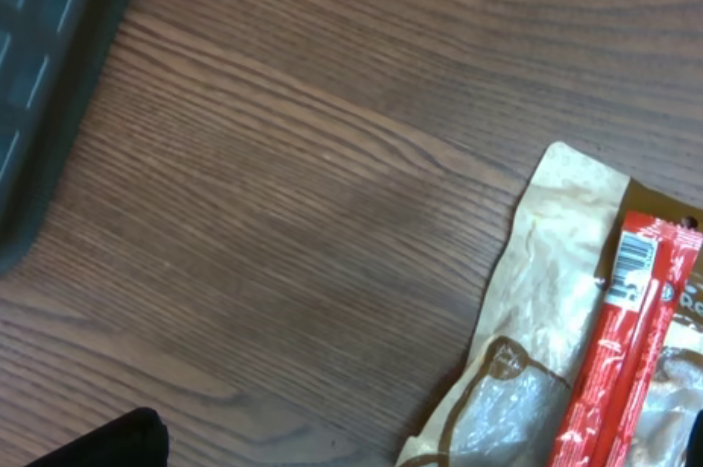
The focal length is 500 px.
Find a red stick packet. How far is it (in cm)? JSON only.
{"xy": [659, 246], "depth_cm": 21.4}
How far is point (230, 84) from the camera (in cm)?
26.5
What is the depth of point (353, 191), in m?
0.26
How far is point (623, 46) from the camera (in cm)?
25.3
